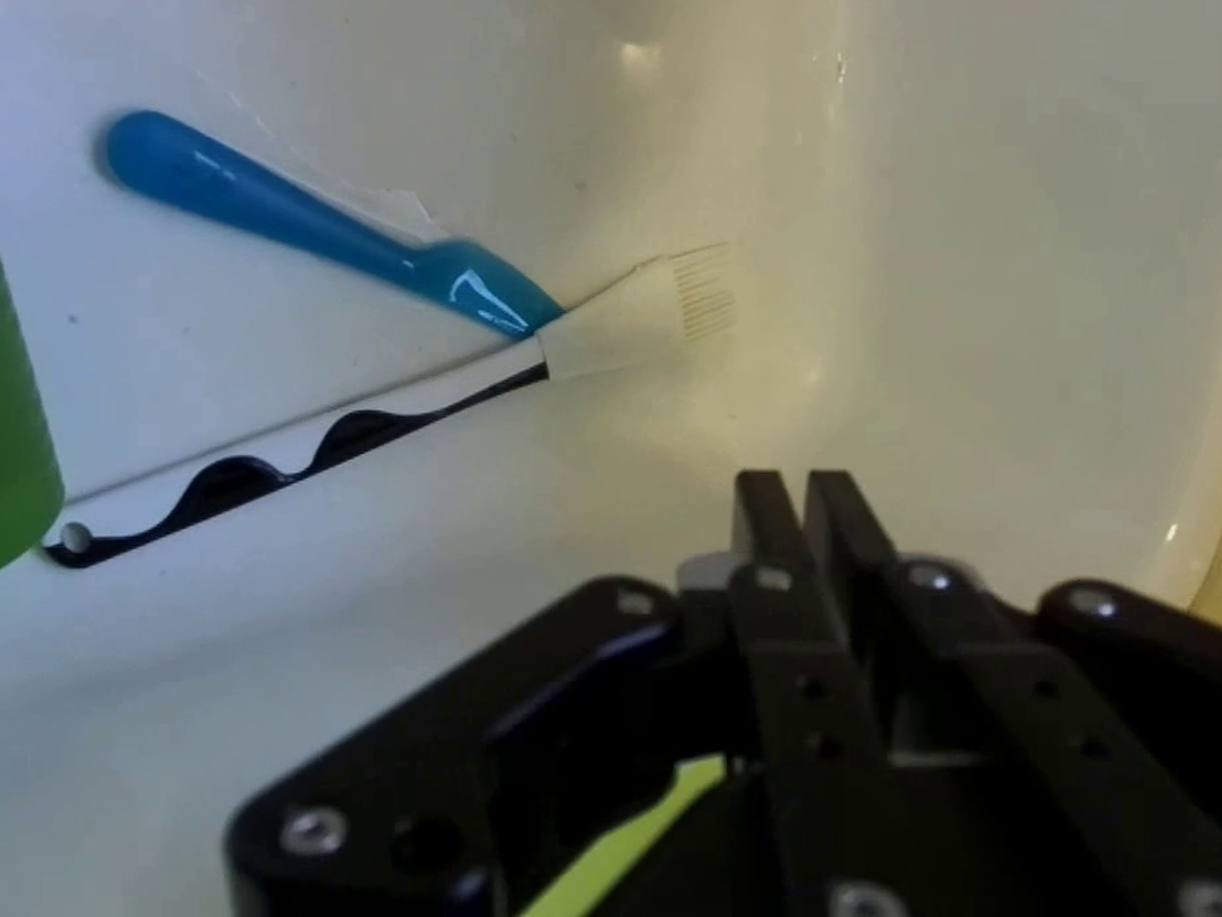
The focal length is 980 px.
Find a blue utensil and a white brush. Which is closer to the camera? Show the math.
Blue utensil: at (189, 172), depth ≈ 27.6 cm
White brush: at (665, 305), depth ≈ 37.7 cm
Depths: 27.6 < 37.7
Closer: blue utensil
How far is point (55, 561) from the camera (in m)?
0.29
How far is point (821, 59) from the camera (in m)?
0.38
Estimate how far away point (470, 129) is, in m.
0.32
